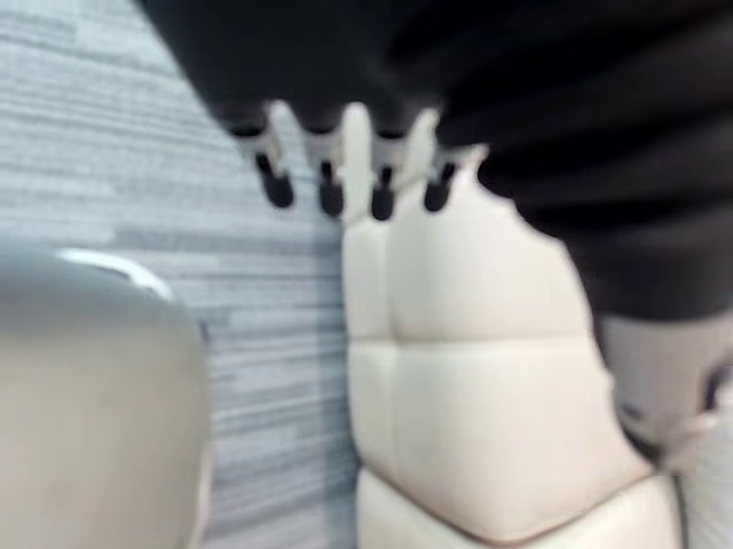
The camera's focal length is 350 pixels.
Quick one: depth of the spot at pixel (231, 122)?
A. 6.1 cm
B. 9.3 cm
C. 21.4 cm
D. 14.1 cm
B
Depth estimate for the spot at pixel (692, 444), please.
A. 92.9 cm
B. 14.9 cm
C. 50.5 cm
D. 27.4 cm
B
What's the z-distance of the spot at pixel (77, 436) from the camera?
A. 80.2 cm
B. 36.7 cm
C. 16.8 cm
C
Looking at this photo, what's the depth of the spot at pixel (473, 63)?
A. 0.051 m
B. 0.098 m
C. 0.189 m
A
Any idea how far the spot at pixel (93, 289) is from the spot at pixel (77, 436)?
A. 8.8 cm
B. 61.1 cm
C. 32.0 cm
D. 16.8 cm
A
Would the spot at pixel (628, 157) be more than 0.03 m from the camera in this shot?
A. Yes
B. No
A
